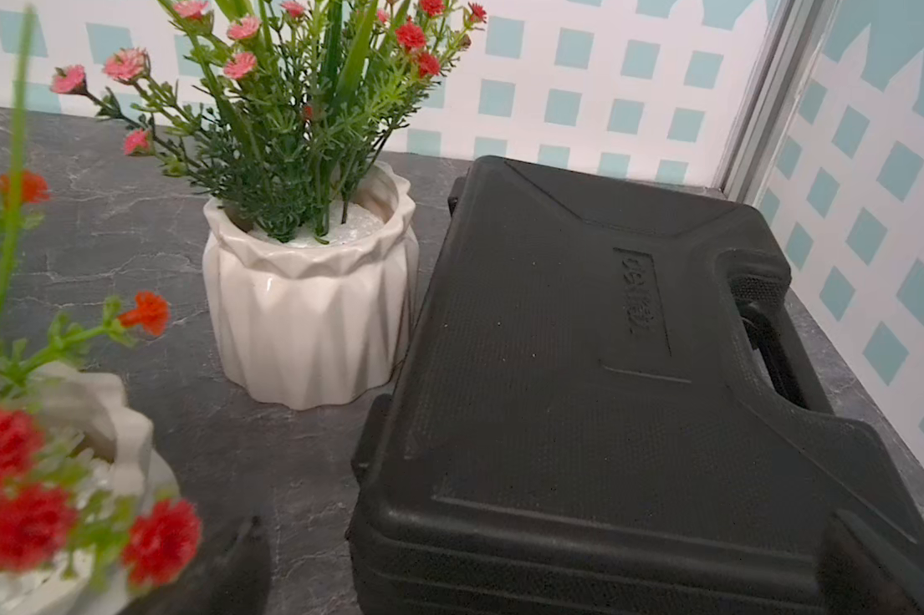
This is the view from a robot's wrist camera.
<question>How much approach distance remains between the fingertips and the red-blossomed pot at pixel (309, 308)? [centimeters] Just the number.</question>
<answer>12.6</answer>
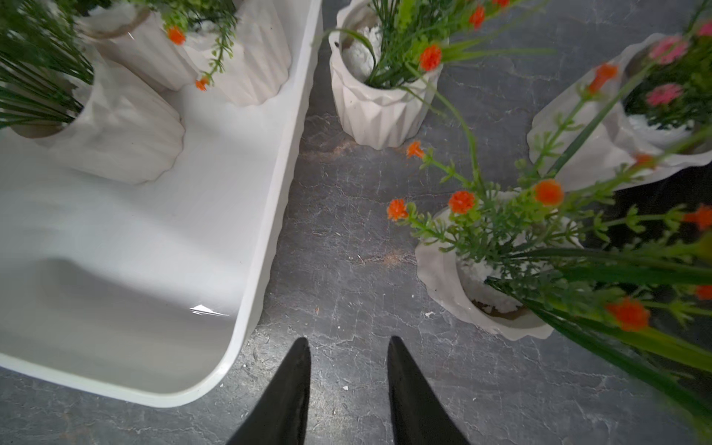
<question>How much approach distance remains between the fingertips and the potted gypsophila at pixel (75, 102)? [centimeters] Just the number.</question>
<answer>13.5</answer>
